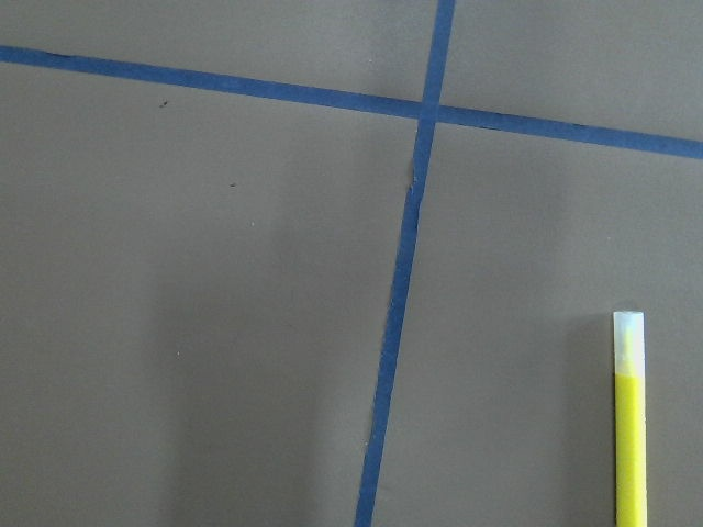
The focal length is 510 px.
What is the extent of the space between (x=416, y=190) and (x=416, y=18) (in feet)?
0.340

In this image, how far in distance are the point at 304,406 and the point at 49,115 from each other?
239 mm

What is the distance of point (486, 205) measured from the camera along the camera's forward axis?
0.993ft

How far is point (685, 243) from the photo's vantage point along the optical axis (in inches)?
11.72

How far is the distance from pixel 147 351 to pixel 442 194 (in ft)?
0.666

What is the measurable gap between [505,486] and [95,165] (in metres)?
0.316

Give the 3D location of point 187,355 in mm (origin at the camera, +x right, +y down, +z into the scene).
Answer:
(-101, 57, 310)

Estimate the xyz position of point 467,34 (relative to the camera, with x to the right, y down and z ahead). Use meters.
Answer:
(0.068, -0.136, 0.303)

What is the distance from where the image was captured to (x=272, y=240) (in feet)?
1.011

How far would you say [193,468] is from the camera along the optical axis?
30.9 cm

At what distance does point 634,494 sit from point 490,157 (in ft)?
0.701

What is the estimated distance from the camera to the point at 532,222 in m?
0.302

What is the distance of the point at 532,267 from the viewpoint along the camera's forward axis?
30.1cm

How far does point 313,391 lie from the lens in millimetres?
307

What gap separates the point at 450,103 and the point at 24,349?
0.301 m

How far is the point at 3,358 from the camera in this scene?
314mm

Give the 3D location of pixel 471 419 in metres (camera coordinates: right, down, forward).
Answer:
(0.071, 0.094, 0.303)

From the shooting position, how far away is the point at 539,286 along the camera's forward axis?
0.301 meters
